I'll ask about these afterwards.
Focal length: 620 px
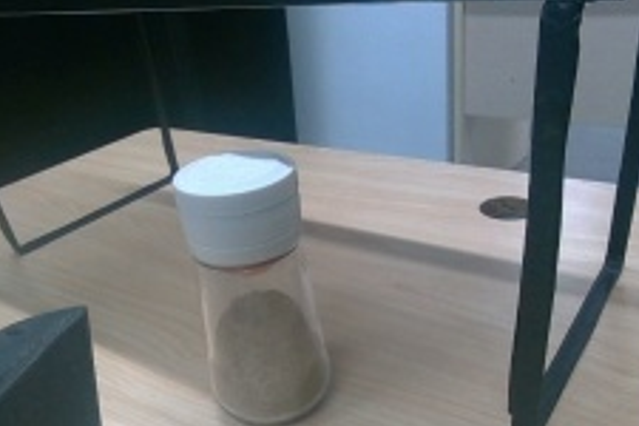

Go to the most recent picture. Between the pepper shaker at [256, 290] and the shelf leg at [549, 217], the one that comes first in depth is the shelf leg.
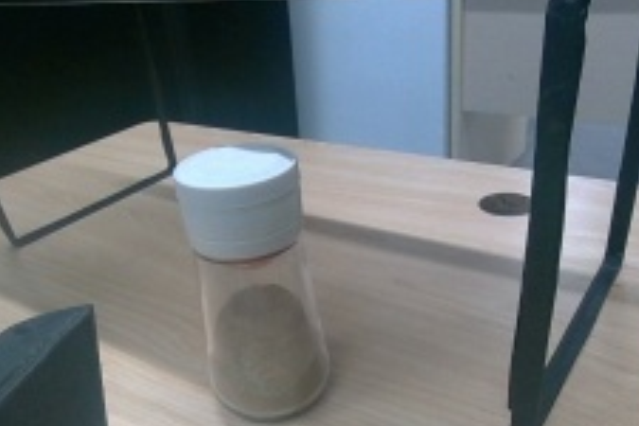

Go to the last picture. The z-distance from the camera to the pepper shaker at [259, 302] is 14 inches.
